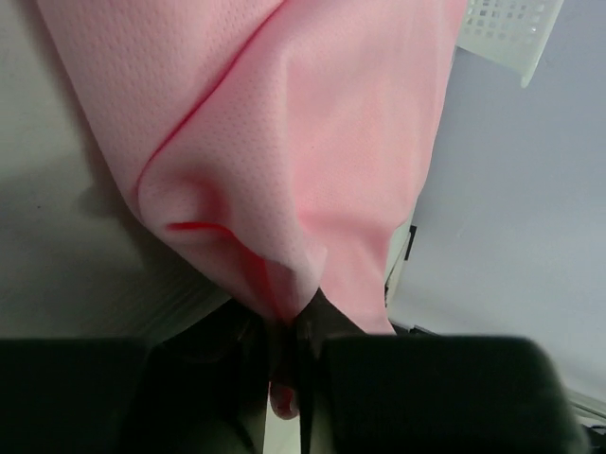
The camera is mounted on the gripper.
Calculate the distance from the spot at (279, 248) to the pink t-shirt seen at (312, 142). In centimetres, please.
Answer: 5.1 cm
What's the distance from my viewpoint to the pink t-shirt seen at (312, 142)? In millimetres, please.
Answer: 125 mm
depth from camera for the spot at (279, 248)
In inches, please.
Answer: 3.5 in
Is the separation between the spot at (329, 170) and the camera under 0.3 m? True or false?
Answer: true
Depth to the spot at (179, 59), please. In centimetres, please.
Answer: 7.4 cm
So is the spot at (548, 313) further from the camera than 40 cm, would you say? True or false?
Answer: true
